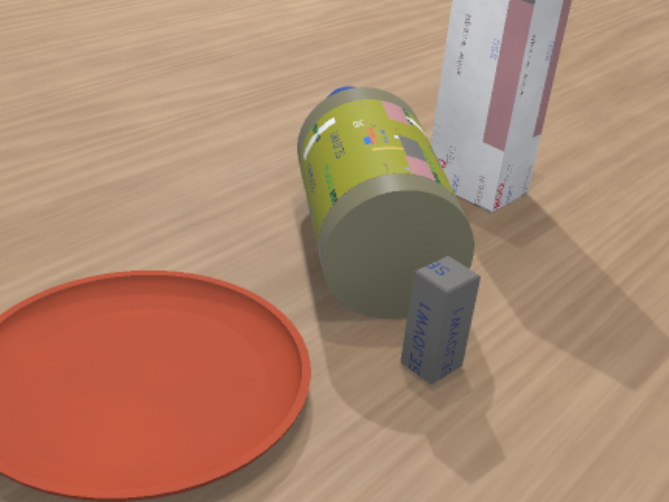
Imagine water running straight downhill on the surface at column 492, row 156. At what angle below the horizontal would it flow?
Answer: 90 deg
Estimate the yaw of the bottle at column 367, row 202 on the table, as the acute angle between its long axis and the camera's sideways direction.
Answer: 82 deg
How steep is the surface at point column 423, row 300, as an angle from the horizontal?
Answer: 90 deg
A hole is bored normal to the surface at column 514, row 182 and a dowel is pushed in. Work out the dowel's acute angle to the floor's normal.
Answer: 90 deg
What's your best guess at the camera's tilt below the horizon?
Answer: 33 deg
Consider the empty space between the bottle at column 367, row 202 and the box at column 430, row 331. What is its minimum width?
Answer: 2 centimeters
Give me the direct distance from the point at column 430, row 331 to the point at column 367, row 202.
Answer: 6 centimeters
